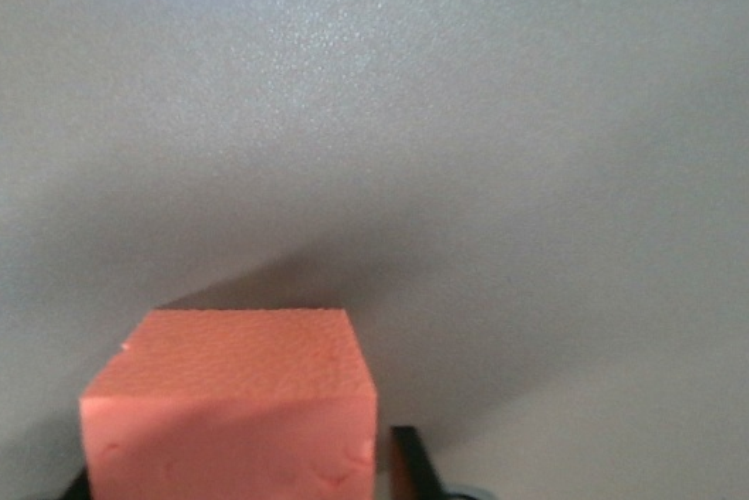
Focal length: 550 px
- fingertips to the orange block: Left: 0.004 meters, then up: 0.032 meters, then back: 0.053 meters
